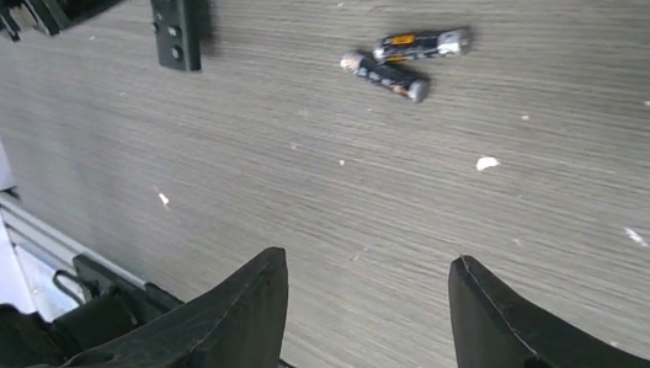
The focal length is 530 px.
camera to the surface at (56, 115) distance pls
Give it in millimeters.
505 mm
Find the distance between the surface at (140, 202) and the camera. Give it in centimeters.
45.4 cm
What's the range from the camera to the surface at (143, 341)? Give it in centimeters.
8.5 cm
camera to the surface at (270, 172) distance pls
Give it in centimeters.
32.4 cm
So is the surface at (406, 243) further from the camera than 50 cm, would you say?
no
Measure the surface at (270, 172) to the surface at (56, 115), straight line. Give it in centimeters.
28.1 cm
